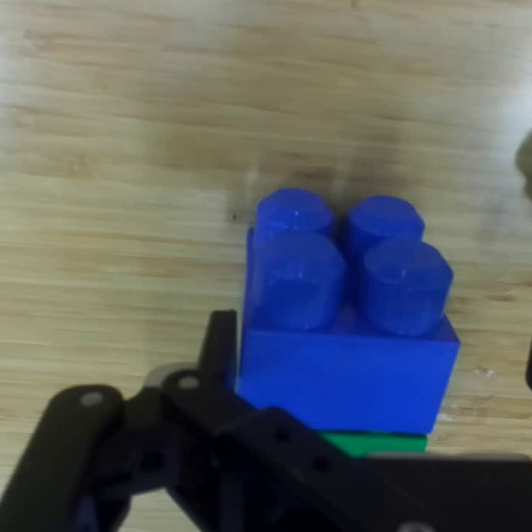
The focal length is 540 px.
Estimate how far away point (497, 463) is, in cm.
9.6
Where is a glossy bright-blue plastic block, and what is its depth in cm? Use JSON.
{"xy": [350, 344], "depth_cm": 15.5}
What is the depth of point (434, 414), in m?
0.171
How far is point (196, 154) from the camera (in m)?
0.189
